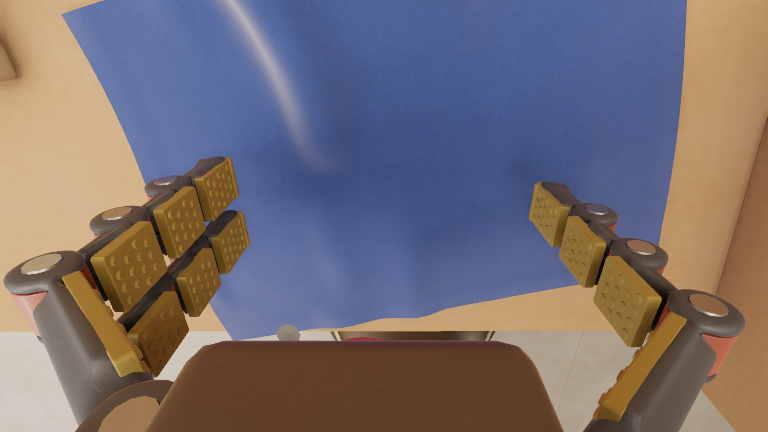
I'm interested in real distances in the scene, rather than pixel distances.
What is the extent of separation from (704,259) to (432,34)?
220mm

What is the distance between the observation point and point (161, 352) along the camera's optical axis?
0.11 m

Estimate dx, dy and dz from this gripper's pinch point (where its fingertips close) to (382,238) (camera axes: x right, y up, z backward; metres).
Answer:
(-0.002, -0.021, -0.058)

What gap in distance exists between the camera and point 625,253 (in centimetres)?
11.0

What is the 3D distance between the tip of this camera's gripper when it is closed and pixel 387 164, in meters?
0.04

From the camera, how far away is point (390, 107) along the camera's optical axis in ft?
0.62

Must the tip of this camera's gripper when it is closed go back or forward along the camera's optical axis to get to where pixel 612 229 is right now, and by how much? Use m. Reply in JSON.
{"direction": "back", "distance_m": 0.037}

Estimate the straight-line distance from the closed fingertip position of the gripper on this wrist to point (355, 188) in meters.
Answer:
0.05

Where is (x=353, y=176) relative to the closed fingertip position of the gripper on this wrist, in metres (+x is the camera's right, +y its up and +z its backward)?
(-0.018, 0.015, -0.038)

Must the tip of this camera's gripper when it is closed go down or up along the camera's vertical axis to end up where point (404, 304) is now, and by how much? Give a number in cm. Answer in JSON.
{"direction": "down", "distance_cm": 6.7}

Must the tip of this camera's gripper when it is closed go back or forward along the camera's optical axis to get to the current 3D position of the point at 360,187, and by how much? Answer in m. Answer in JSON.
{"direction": "forward", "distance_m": 0.042}

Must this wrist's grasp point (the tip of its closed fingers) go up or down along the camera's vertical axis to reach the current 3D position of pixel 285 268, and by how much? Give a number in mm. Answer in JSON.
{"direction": "down", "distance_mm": 41}

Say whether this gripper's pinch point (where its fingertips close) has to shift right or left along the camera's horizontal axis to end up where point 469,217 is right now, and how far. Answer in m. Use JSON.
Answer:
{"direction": "right", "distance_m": 0.050}

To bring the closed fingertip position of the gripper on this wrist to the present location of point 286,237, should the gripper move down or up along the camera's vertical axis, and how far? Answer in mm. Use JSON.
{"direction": "down", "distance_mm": 20}

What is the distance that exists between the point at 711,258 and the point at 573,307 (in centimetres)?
8.7

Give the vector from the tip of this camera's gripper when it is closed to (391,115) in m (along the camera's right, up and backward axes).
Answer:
(0.003, 0.045, -0.022)

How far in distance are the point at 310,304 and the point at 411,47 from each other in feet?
0.57

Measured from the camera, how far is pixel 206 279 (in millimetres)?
139

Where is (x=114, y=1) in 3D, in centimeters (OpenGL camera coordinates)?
(-12.3, 9.8, -16.8)

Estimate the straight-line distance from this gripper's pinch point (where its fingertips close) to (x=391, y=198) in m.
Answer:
0.04
